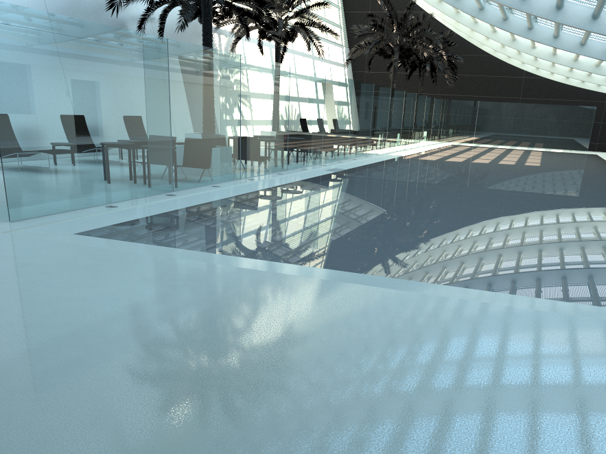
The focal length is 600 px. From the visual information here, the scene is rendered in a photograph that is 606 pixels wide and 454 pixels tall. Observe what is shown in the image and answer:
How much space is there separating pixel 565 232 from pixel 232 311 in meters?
6.88

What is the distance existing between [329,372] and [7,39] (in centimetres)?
664

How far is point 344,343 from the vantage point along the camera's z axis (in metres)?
4.38

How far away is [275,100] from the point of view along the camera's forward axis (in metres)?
16.0

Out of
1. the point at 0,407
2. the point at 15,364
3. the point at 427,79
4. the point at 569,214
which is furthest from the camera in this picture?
the point at 427,79

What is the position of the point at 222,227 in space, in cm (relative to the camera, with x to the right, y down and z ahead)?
(-117, 2, 886)

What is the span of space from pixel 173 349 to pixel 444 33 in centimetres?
3951

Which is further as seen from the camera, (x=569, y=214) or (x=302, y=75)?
(x=302, y=75)

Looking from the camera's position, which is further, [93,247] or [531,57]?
[531,57]

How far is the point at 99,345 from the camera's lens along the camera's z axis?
415 cm

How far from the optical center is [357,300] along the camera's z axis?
5.47m

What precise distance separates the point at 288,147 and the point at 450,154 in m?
14.2

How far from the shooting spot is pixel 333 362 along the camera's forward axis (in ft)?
13.2

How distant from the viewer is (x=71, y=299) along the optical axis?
16.9 feet

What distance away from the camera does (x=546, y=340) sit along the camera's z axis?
4608 mm

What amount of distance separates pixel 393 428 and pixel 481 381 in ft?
3.10

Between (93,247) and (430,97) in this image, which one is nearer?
(93,247)

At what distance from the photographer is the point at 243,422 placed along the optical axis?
314 cm

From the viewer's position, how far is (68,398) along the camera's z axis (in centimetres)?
334

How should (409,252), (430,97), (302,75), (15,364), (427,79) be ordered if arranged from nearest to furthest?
1. (15,364)
2. (409,252)
3. (302,75)
4. (430,97)
5. (427,79)

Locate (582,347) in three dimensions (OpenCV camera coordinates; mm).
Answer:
(2167, 918, 4491)

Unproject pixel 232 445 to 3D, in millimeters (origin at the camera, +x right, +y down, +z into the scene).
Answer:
(-359, 1098, 2906)

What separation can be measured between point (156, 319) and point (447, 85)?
40.4 metres
